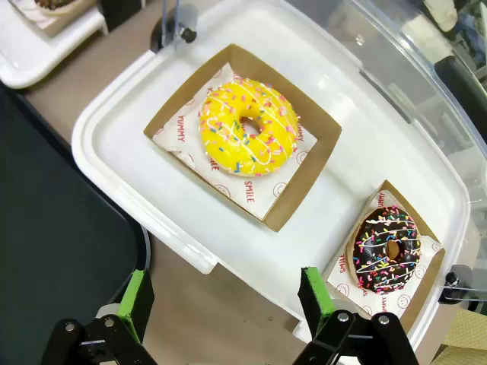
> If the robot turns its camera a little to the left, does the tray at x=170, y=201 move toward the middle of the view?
yes
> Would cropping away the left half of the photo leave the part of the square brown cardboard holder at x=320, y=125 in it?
yes
